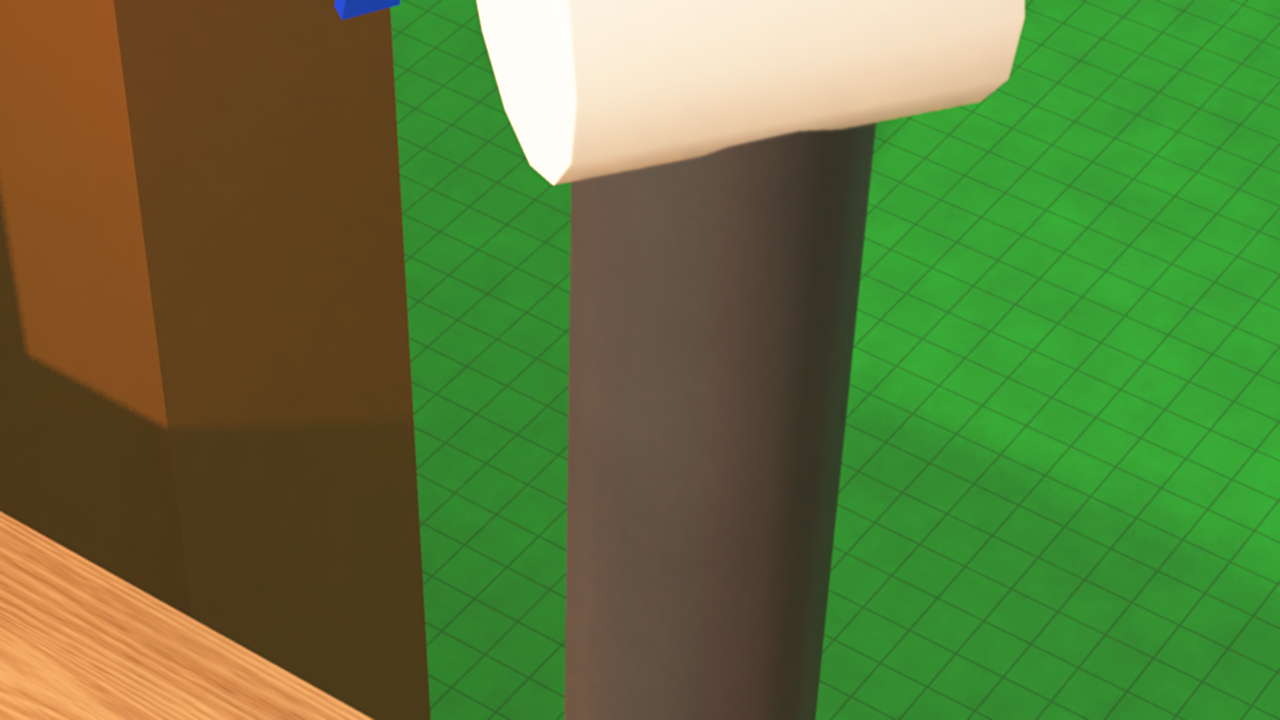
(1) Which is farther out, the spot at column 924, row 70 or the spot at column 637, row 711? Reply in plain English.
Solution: The spot at column 637, row 711.
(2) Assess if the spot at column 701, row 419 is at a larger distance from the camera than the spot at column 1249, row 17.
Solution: No.
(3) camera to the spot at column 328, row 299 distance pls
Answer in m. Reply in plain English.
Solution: Estimated at 1.797 m.
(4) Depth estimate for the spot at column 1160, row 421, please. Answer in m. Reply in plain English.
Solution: Estimated at 2.566 m.
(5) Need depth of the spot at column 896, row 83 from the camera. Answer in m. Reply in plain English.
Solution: 0.707 m, roughly.
